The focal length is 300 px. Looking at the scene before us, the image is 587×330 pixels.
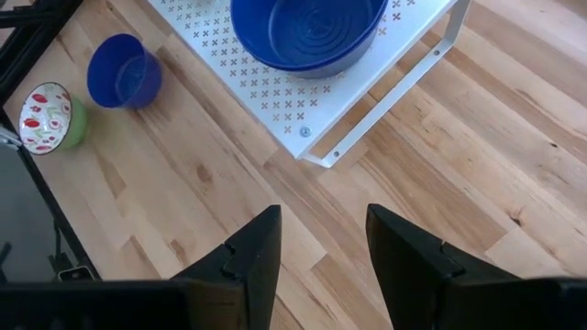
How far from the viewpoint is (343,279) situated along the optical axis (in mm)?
363

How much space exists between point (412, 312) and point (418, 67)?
13.76 inches

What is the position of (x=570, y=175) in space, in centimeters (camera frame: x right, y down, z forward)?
(27.9, 1.0, 30.4)

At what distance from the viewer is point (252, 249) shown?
0.070 meters

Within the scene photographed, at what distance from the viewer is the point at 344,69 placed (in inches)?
9.51

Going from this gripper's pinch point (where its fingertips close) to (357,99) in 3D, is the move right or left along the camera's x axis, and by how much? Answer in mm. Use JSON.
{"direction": "right", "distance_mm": 38}

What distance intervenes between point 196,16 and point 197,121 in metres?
0.182

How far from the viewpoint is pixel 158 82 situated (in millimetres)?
474

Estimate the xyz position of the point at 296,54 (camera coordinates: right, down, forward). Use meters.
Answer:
(-0.002, -0.095, 0.252)

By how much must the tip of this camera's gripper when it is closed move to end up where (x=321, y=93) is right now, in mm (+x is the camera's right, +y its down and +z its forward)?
(8, -80, 142)

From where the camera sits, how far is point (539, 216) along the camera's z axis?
308 millimetres

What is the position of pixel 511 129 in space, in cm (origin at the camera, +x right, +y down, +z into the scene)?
(23.3, -4.0, 32.4)

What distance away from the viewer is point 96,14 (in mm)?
551

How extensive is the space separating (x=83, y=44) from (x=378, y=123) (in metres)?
0.568

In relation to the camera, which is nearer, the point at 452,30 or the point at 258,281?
the point at 258,281

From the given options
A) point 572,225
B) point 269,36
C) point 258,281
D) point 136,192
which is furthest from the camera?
point 136,192

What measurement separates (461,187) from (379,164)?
94mm

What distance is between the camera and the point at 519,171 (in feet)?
1.042

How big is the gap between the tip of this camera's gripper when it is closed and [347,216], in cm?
26.8

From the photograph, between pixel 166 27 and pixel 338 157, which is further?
pixel 166 27

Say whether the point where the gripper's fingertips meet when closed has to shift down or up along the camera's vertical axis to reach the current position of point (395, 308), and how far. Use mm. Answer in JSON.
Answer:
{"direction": "down", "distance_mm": 21}

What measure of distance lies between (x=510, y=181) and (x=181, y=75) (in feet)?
1.558

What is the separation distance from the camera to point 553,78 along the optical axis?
1.040 ft

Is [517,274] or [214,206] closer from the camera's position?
[517,274]

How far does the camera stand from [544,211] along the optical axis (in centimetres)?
30.7

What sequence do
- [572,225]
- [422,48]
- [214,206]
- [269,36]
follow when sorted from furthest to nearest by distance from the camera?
1. [214,206]
2. [422,48]
3. [572,225]
4. [269,36]

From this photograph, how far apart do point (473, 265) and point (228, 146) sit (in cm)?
39.8
